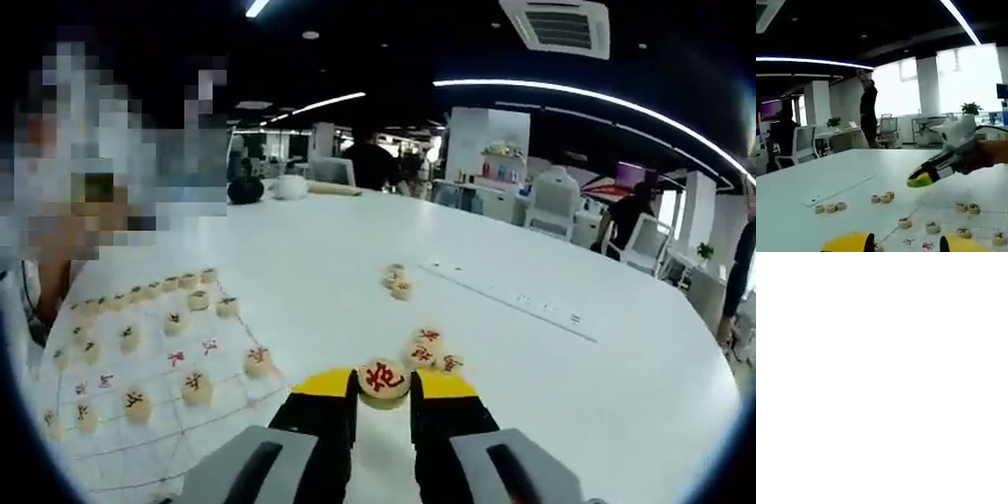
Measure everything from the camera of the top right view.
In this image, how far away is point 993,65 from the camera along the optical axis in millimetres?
3957

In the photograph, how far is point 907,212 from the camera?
39.3cm

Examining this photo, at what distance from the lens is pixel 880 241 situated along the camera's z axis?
0.974ft

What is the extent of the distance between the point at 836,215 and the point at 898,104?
17.332ft

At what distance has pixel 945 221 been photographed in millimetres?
332

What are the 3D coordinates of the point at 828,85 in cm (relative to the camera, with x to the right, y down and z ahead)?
(-201.5, -154.1, 704.7)

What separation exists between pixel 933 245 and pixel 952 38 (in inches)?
195.10

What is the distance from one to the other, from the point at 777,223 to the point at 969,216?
1.427 feet

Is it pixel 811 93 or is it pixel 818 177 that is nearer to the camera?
pixel 818 177

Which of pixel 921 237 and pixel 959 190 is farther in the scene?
pixel 959 190

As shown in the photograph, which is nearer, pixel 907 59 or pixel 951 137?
pixel 951 137

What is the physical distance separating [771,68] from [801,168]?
5.03m

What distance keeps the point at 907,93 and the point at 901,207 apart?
516.9 centimetres

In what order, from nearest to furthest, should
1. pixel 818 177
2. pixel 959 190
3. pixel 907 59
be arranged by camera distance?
pixel 959 190, pixel 818 177, pixel 907 59

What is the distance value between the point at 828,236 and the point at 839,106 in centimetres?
688.2

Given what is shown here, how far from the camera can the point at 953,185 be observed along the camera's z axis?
505mm

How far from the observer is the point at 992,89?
13.177ft

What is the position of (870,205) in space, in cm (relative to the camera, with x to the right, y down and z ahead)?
(-3.0, 19.4, 45.3)

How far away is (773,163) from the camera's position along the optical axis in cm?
225.1

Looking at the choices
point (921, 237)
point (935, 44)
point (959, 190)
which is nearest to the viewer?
point (921, 237)

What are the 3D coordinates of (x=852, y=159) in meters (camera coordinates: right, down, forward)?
(-0.161, 0.178, 1.040)

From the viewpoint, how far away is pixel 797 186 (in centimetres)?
65.8

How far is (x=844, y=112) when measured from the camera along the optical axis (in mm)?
6853
